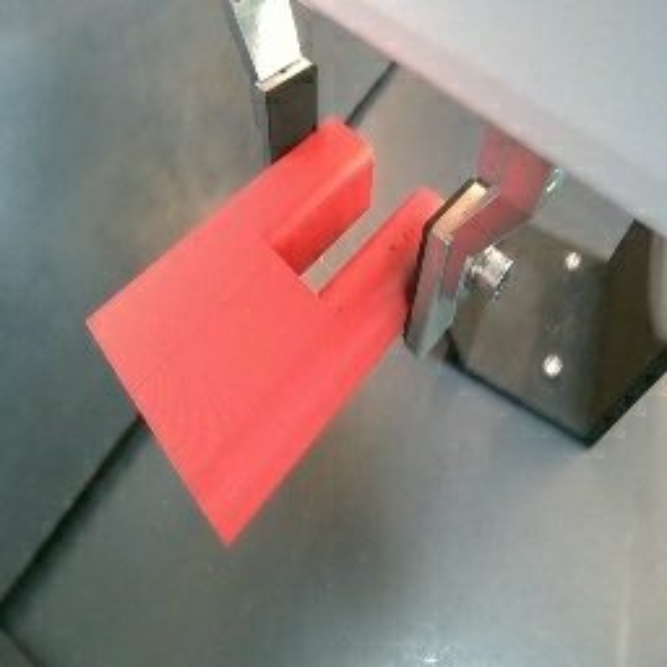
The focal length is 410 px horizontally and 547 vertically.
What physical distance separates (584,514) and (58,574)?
0.263 m

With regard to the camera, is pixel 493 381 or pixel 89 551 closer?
pixel 89 551

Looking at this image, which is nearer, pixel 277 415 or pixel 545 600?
pixel 277 415

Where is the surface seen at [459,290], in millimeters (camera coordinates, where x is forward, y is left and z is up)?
(119, -39, 10)

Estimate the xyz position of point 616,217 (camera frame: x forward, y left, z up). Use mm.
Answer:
(322, -231, 71)

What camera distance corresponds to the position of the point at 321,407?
118 mm

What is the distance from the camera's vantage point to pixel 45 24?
20.8 cm

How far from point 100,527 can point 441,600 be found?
6.60 inches

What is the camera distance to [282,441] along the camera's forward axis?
0.111 m

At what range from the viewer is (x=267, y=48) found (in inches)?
5.59

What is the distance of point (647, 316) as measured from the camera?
0.202 m

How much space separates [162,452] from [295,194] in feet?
0.443

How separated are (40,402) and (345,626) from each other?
6.38 inches

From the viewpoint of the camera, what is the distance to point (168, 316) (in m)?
0.122

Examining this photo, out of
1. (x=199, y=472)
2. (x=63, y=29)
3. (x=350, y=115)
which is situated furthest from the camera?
(x=350, y=115)

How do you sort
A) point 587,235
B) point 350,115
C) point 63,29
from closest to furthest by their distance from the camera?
1. point 63,29
2. point 587,235
3. point 350,115

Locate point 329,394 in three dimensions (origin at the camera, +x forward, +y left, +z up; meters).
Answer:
(0.119, -0.001, -0.013)

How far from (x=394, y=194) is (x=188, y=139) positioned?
0.513 ft

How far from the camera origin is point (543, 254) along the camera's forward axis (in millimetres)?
289

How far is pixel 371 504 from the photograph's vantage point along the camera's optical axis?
211 mm

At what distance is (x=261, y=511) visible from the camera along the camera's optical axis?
8.15 inches

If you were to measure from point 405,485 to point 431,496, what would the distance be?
0.014 meters

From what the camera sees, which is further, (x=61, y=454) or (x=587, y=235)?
(x=587, y=235)
